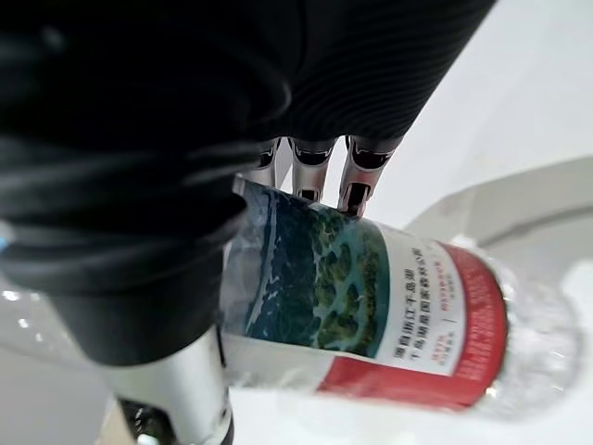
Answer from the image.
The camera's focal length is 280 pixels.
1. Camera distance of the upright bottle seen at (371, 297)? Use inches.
around 3.5 inches
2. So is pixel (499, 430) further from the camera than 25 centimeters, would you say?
no
